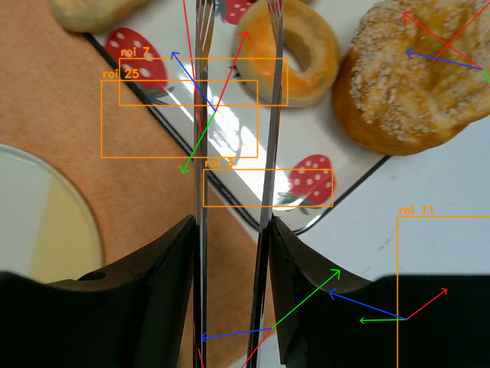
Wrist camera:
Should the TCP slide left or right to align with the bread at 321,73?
right
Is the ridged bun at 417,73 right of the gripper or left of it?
right
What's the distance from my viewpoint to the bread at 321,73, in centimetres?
25.2cm
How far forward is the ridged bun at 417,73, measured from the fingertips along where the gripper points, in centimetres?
13.4cm
